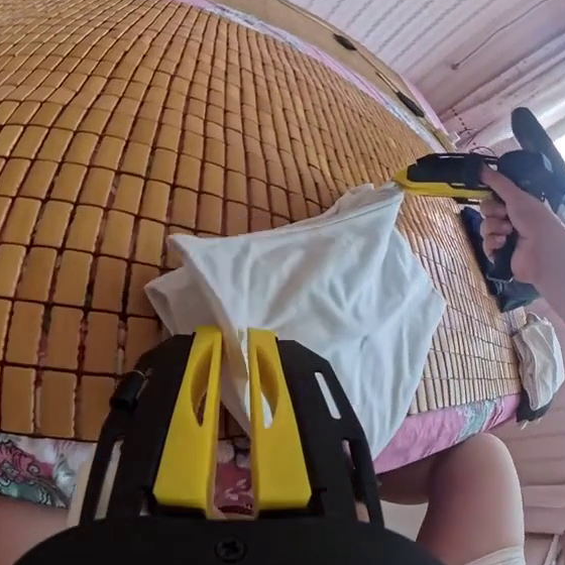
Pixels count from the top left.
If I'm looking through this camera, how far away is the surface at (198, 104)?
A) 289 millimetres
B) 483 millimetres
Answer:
A) 289 millimetres
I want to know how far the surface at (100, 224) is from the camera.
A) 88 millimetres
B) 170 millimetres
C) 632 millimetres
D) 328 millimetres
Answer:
B) 170 millimetres
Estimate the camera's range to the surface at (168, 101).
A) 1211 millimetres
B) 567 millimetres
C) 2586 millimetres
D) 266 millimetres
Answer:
D) 266 millimetres
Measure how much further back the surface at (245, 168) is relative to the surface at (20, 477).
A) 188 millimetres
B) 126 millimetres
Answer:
A) 188 millimetres
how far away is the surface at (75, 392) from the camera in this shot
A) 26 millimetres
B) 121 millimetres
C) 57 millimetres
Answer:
B) 121 millimetres
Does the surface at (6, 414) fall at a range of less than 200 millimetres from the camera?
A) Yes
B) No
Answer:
A) Yes
